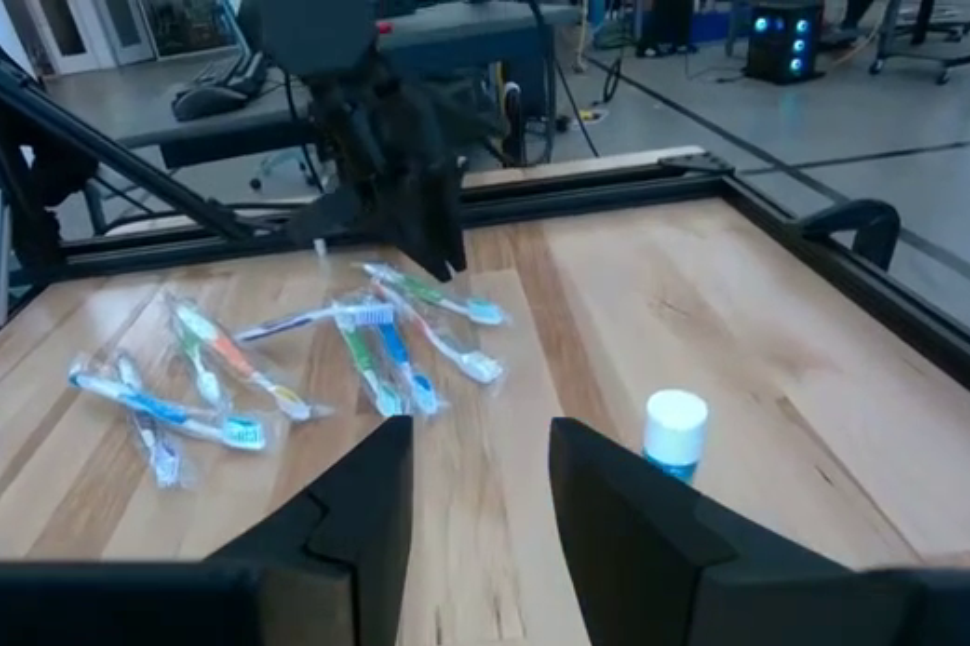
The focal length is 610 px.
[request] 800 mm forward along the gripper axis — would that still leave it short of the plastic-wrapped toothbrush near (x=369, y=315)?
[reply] No.
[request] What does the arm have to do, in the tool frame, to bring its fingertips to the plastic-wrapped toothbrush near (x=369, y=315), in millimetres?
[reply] Left: 56 mm, then down: 100 mm, then forward: 367 mm.
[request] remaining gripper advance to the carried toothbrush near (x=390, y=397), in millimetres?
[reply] Around 266 mm.
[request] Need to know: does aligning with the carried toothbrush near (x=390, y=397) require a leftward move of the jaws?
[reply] Yes.
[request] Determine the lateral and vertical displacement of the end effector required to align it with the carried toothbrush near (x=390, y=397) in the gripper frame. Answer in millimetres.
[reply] Left: 34 mm, then down: 123 mm.
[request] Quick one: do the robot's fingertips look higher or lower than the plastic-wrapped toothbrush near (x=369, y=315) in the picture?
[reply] Lower.
